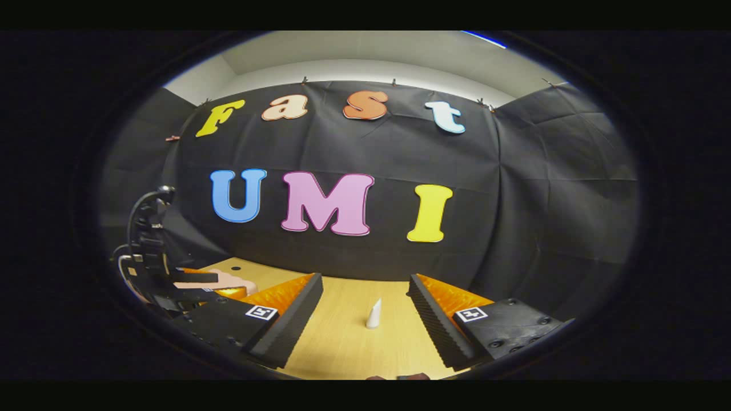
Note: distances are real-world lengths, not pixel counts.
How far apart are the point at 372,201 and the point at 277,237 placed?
0.46 m

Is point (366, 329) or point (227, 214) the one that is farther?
point (227, 214)

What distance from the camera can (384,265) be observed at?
0.74 m

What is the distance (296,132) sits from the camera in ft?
2.00

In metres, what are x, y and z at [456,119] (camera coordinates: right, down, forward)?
(0.445, -0.562, 0.609)

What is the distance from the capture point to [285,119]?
1.951ft

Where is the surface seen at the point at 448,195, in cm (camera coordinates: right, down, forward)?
(35.4, -11.6, 68.1)

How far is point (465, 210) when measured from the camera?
2.276ft

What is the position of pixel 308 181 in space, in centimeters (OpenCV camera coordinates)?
(-23.1, -17.4, 65.7)

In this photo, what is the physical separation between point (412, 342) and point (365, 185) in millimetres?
663

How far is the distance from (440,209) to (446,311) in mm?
680

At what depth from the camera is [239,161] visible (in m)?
0.62

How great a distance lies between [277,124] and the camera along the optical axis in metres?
0.59

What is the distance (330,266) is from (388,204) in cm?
39.7

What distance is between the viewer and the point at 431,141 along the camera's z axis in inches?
25.00

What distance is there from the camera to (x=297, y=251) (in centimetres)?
72.6

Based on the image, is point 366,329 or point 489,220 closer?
point 366,329

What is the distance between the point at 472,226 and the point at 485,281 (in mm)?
363

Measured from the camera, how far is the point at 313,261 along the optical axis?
73.7 cm

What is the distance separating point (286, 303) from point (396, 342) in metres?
0.49

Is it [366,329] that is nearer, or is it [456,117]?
[366,329]
